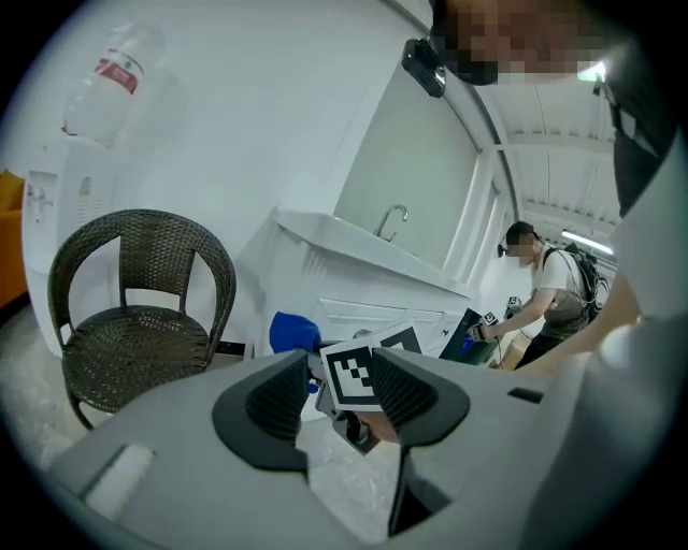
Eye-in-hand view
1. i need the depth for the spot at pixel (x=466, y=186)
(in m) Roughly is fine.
1.50 m
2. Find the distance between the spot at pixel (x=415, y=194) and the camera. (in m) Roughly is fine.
1.18 m
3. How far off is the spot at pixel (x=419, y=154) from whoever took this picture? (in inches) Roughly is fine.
42 in
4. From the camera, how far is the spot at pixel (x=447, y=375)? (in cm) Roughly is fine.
6 cm
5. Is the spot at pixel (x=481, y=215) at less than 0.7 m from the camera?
no
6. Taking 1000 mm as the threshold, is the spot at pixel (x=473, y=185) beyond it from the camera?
yes
